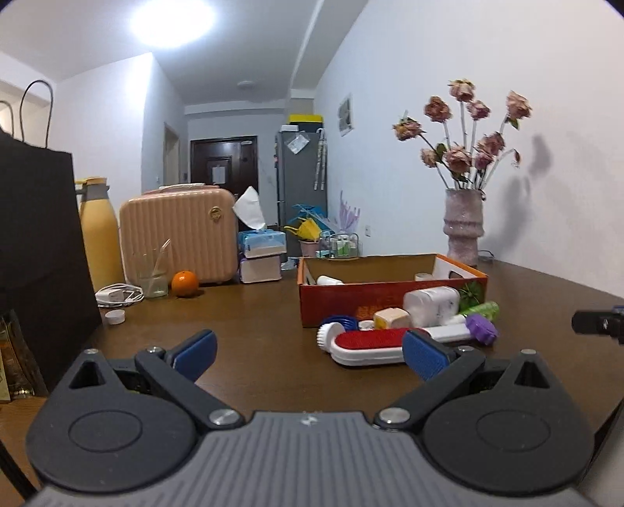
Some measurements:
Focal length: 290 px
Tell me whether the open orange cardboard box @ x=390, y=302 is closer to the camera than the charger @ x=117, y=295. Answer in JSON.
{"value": true}
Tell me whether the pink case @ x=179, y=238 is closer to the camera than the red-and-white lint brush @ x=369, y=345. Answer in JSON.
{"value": false}
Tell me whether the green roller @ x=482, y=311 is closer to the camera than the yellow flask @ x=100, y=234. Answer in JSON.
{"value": true}
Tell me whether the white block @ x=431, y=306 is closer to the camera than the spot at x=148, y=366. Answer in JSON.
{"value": false}
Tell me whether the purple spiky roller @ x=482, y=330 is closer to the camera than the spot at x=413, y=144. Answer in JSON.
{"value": true}
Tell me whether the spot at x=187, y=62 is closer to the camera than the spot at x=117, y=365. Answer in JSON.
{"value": false}
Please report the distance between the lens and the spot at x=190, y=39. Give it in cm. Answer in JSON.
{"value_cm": 212.0}
